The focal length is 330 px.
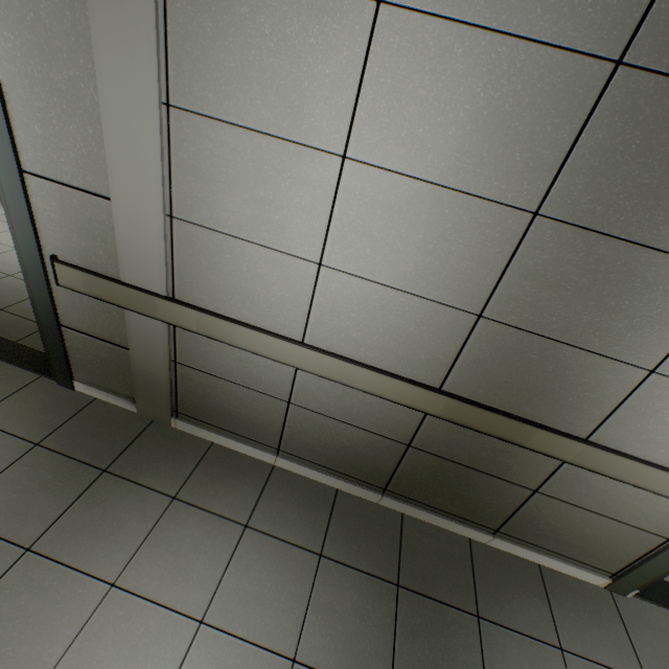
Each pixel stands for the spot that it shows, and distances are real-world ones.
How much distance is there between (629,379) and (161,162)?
8.03 ft

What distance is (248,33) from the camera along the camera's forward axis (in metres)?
1.27

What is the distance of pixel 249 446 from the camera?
248 centimetres

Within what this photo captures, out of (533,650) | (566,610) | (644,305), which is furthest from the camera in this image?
(566,610)

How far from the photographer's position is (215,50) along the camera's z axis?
1.33m

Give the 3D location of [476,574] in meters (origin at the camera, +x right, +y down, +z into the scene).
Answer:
(0.93, 1.58, 2.20)

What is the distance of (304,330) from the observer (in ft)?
6.17

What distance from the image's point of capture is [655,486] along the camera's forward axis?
1.80 metres

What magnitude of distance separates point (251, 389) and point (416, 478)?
4.13ft

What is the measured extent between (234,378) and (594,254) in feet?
6.58

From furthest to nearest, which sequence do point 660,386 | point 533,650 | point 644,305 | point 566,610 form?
point 566,610 → point 533,650 → point 660,386 → point 644,305

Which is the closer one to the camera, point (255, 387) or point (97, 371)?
point (255, 387)

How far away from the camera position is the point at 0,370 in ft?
8.61

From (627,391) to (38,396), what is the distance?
12.3 feet

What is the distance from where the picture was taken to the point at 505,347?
1654mm

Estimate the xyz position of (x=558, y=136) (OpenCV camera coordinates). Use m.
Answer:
(0.81, -0.72, 1.21)

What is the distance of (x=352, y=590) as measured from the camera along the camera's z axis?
1.96m

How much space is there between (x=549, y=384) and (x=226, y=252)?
5.88 feet

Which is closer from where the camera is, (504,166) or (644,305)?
(504,166)

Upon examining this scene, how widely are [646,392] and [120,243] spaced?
2.80 meters

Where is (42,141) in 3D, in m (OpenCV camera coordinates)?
(-1.48, -0.98, 1.69)

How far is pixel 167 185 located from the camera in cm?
165

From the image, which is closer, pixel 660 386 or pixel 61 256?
pixel 660 386
